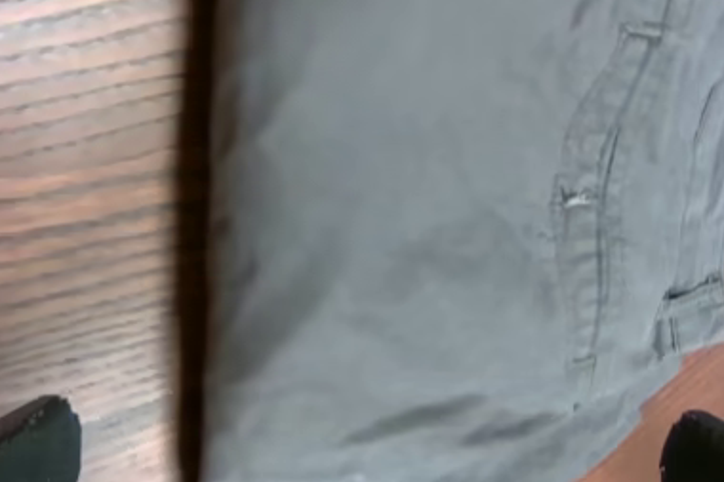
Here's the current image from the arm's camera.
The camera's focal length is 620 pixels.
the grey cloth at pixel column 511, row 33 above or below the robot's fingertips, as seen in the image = above
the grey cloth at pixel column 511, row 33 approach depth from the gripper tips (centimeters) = 12.4
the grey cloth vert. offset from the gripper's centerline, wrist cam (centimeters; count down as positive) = -3.9
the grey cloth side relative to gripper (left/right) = right
